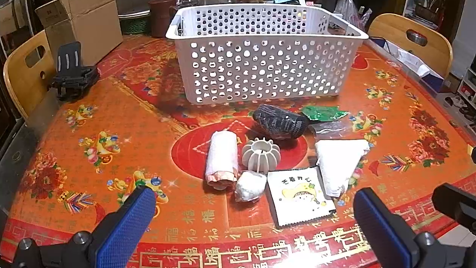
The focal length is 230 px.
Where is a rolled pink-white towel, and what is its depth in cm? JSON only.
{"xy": [222, 160], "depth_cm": 24.8}
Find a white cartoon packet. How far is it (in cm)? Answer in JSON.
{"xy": [301, 199], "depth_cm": 23.3}
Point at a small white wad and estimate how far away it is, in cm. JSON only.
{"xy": [250, 186], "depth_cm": 22.8}
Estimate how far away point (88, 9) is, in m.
0.408
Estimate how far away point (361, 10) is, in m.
0.954
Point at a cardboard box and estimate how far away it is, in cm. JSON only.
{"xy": [84, 26], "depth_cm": 41.0}
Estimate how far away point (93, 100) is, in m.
0.371
